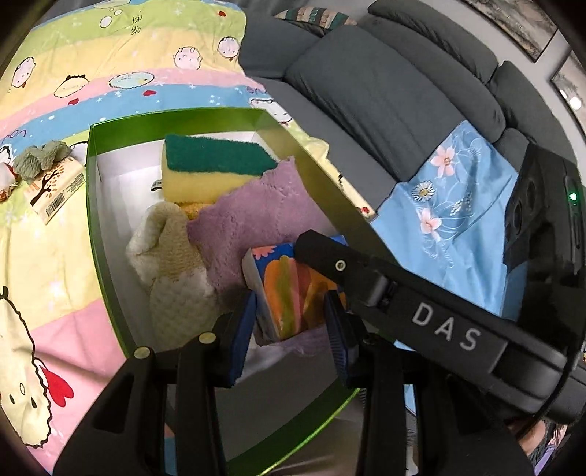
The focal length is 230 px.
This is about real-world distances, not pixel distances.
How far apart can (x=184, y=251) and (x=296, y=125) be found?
1.312 feet

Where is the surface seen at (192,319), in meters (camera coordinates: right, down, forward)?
(-0.057, 0.044, 0.112)

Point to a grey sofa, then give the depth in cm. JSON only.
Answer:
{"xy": [385, 92], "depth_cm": 50.9}

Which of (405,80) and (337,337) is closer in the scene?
(337,337)

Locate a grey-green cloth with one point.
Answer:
(40, 157)

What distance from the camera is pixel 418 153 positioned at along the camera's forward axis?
0.503 m

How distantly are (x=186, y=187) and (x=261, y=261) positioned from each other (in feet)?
0.235

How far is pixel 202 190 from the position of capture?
13.6 cm

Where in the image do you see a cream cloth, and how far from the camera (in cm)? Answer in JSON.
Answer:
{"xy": [172, 271], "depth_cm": 11.5}

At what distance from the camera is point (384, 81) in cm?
50.7

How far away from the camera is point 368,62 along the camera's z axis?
0.511 m

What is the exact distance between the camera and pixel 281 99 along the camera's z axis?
51.8cm

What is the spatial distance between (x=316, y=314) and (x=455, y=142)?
640 mm

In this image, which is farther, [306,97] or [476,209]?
[306,97]

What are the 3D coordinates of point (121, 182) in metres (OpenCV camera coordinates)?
(-0.178, -0.060, 0.177)

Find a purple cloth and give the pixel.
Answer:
[256, 212]

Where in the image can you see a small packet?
(55, 187)

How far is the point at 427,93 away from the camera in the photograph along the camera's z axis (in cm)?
48.4

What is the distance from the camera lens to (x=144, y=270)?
0.127 m

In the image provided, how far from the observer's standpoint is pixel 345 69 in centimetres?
53.2

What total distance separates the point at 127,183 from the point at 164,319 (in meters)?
0.160

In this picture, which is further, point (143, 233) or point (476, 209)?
point (476, 209)

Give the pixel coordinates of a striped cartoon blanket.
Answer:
[110, 73]
